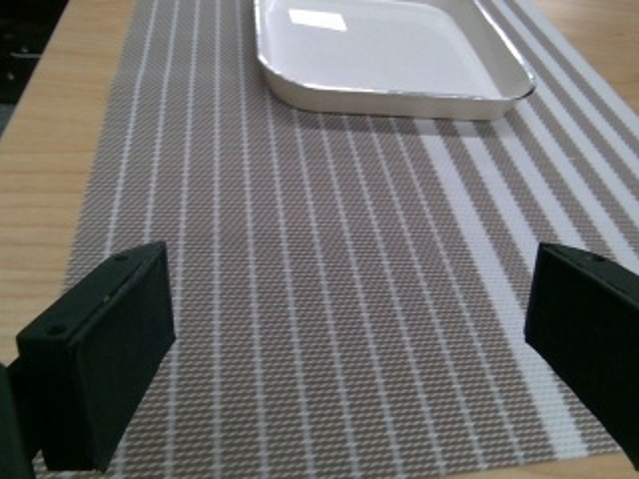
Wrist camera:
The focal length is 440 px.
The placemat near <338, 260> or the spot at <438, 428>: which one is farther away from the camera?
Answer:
The placemat near <338, 260>.
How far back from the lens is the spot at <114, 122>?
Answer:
19 cm.
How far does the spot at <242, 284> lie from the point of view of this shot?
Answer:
15 cm.
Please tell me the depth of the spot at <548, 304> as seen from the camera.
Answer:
9 cm.
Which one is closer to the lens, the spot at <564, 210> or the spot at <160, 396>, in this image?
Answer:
The spot at <160, 396>.
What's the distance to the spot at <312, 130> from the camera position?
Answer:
21 cm.
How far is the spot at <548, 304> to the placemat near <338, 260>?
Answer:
9 cm.
